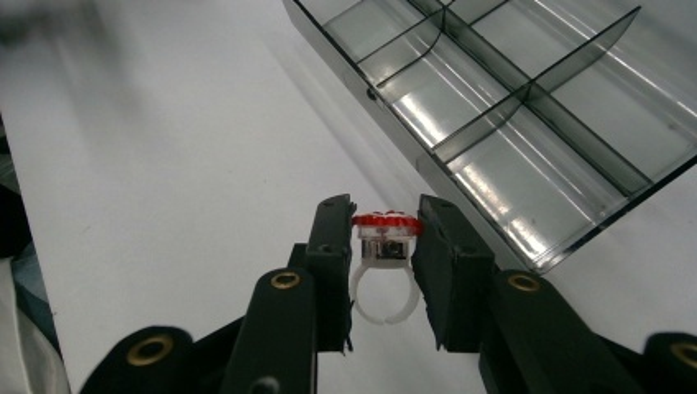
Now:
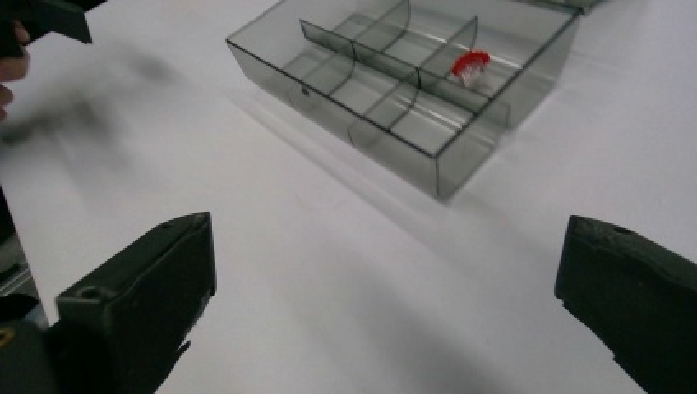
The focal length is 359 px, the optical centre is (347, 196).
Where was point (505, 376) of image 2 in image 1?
out of view
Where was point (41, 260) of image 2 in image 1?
[40, 215]
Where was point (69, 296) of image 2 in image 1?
on the gripper
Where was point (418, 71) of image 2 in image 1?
[530, 84]
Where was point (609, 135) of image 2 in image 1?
out of view
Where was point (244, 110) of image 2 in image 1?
[283, 68]
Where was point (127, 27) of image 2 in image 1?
out of view
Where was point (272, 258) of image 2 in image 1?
hidden
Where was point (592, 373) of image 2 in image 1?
out of view
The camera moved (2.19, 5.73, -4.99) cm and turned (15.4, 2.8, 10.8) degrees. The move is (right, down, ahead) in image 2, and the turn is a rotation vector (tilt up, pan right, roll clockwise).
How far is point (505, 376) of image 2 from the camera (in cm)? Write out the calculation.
Match in image 1: out of view, so can't triangulate
Depth ~ 14.0 cm
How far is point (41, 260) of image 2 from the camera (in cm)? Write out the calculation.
Match in image 1: (40, 215)
Lens distortion: small
Corrected for the turn = (40, 215) rotated by (-15.4, -2.8, -10.8) degrees = (2, 387)
Parallax in y = 387 - 260 = 127 px
Pixels from centre = 387 - 196 = 191 px
Depth = (focal length * move down - pixels from centre * move ahead) / parallax = (359 * 5.73 - 191 * (-4.99)) / 127 = (2057.07 - (-953.09)) / 127 = 3010.16 / 127 = 23.7 cm
